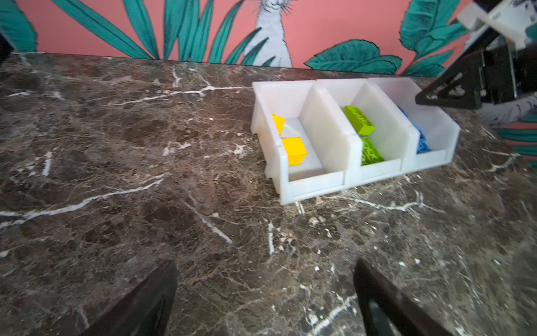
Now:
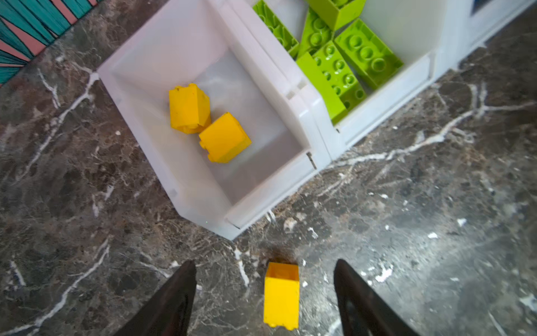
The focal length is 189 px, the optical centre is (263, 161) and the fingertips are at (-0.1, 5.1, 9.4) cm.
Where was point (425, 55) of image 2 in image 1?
[398, 158]
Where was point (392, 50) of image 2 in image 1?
[381, 156]
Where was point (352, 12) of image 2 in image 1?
[367, 130]
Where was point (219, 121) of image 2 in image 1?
[294, 138]
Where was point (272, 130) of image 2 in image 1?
[313, 164]
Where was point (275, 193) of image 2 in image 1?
[320, 186]
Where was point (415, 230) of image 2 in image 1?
[392, 256]
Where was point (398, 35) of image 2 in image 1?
[385, 148]
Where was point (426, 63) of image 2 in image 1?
[399, 162]
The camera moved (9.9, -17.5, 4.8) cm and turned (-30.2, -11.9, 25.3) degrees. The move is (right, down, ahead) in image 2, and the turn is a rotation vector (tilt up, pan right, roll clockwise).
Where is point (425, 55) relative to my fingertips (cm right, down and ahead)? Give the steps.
Same point in image 1: (398, 158)
Lens distortion: small
With the camera's turn undone = (398, 158) rotated by (30.2, 11.9, -25.3) degrees = (476, -79)
Parallax in y = -79 - 55 = -134 px
Pixels from centre = -79 - 161 = -240 px
Depth = (focal length × move down - pixels from centre × move ahead) / parallax = (189 × (-17.5) - (-240) × 4.8) / (-134) = (-3307.5 - (-1152)) / (-134) = -2155.5 / (-134) = 16.1 cm
Right of the camera ≈ 13.9 cm
Down from the camera ≈ -8.5 cm
From the fingertips = (right, down, depth) - fingertips = (13.9, -8.5, 16.1) - (-0.1, 5.1, 9.4) = (14.0, -13.6, 6.7) cm
Between the fingers? no
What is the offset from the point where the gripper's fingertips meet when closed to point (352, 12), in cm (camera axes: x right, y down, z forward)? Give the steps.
Same point in image 1: (367, 130)
Lens distortion: small
With the camera's turn undone = (367, 130) rotated by (30.2, 11.9, -25.3) degrees = (416, -102)
Parallax in y = -102 - 12 = -114 px
Pixels from centre = -102 - 161 = -263 px
Depth = (focal length × move down - pixels from centre × move ahead) / parallax = (189 × (-17.5) - (-263) × 4.8) / (-114) = (-3307.5 - (-1262.4)) / (-114) = -2045.1 / (-114) = 17.9 cm
Right of the camera ≈ 8.6 cm
Down from the camera ≈ -13.2 cm
From the fingertips = (right, down, depth) - fingertips = (8.6, -13.2, 17.9) - (-0.1, 5.1, 9.4) = (8.7, -18.3, 8.5) cm
Between the fingers? no
